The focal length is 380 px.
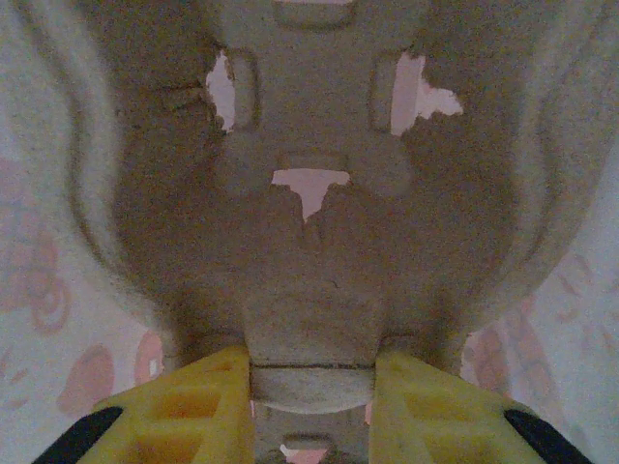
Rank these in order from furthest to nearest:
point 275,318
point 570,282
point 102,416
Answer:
point 570,282
point 275,318
point 102,416

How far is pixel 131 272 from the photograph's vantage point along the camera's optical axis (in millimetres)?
81

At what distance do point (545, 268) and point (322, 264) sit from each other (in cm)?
5.0

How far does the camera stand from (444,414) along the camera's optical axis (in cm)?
7.3

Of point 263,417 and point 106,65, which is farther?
point 263,417

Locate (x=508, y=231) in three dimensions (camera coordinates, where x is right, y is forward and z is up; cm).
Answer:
(4.6, 8.6, 0.0)

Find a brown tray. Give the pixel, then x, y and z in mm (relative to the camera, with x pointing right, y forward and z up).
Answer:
[309,192], at (1, 97, 10)

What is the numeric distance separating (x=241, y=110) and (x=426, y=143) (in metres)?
0.047

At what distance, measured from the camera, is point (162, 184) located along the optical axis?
8.4 centimetres

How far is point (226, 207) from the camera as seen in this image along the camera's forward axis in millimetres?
96

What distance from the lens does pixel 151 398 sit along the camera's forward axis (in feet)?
0.221

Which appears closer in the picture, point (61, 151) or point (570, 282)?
point (61, 151)

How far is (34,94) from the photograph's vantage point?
63 mm

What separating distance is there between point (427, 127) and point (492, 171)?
20mm

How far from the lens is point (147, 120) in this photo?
0.247 ft

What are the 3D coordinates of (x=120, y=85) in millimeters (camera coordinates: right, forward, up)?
(-34, 68, 27)

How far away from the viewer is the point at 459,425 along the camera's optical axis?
0.060 m

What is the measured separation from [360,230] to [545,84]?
48mm
